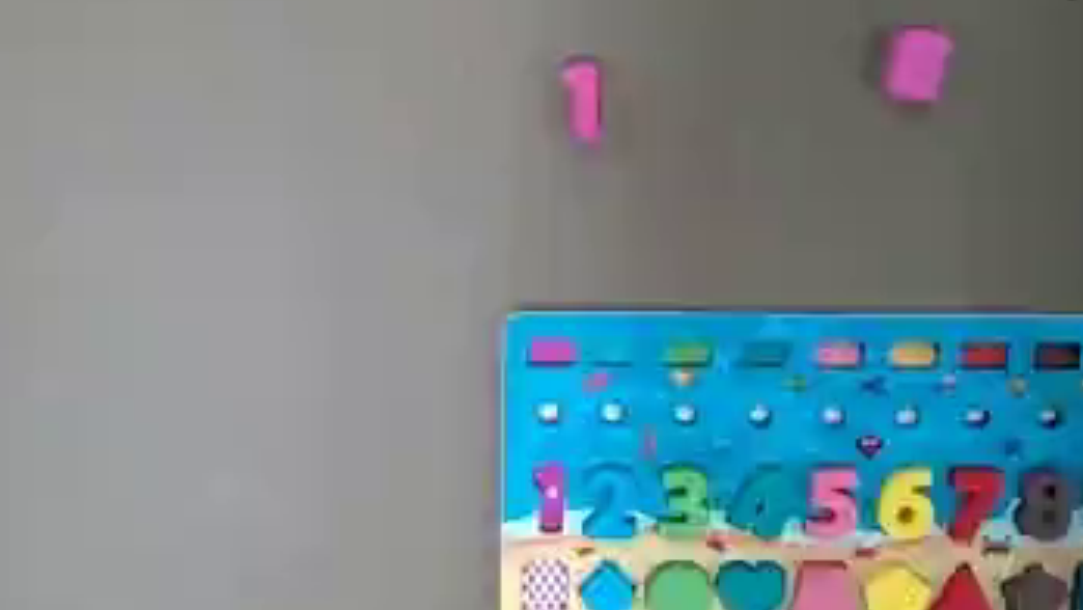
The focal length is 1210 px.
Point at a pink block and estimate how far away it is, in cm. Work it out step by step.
Position in the image: (916, 66)
Edges: (906, 104), (924, 25)
Span in the image = √((924 − 906)² + (104 − 25)²) = 81 px
Physical span ≈ 3.8 cm
Distance from the camera = focal length × physical span / span in the image = 1210 × 3.8 / 81 = 56.8 cm
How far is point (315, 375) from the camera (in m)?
0.631
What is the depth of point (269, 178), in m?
0.613
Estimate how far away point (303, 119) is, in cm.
60.7
